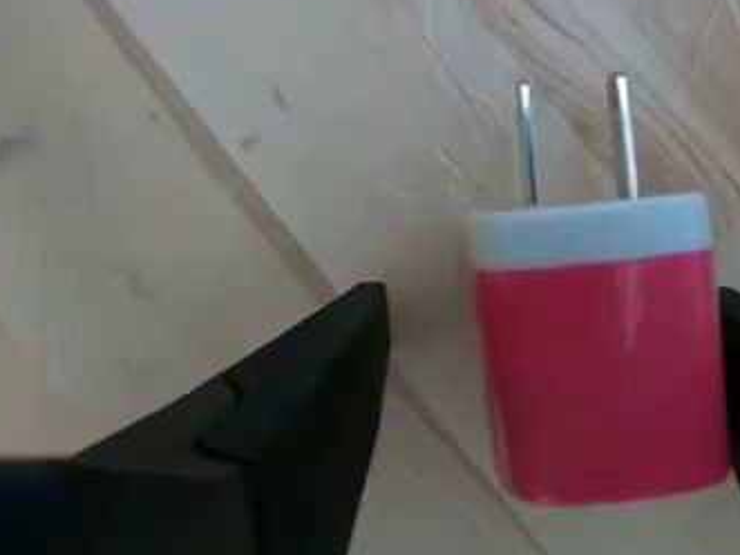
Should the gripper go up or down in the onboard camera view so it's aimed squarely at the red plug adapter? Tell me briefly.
Up from the camera's view.

